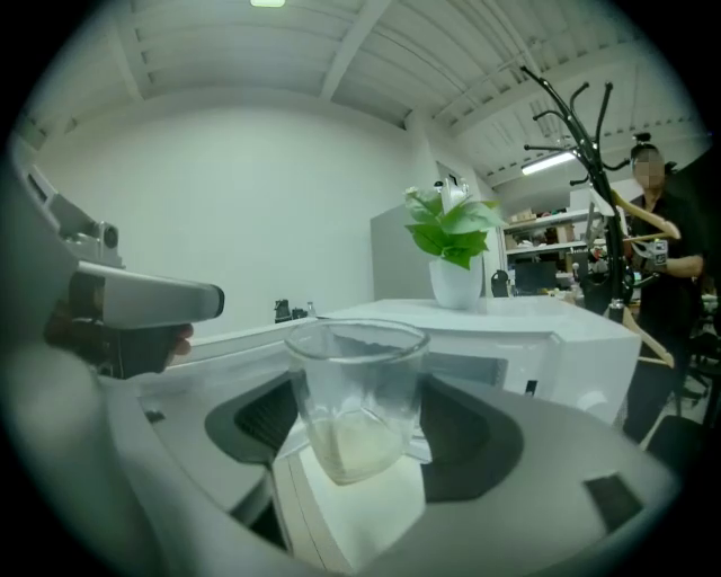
Distance from camera: which is greater, the cup at <355, 388> or the spot at <345, 220>? Format: JSON -> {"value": "spot at <345, 220>"}
Is the spot at <248, 281> farther from the camera than the spot at <444, 337>, or is it the other way around? Format: JSON -> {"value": "spot at <248, 281>"}
Check whether the spot at <337, 291> lies at a greater depth than the spot at <457, 325>. Format: JSON -> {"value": true}
Let me know the depth of the spot at <363, 278>. (Unit: centimeters) Format: JSON -> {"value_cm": 111.6}
Compute the depth of the spot at <356, 230> in camera coordinates. (Unit: centimeters) Format: JSON -> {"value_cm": 110.1}
